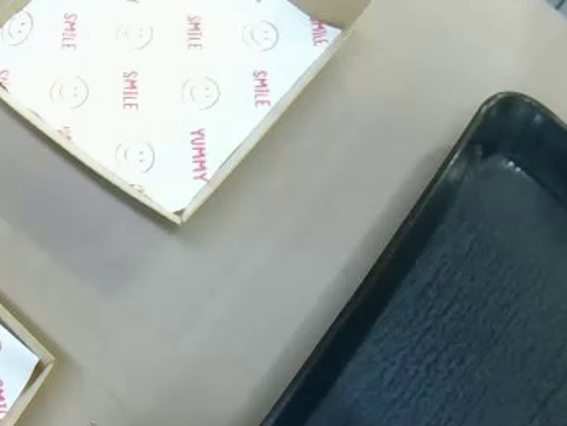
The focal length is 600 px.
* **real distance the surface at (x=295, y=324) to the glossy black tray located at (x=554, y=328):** 13.0cm.
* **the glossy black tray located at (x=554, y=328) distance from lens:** 26.8cm.
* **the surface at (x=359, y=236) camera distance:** 26.3cm.
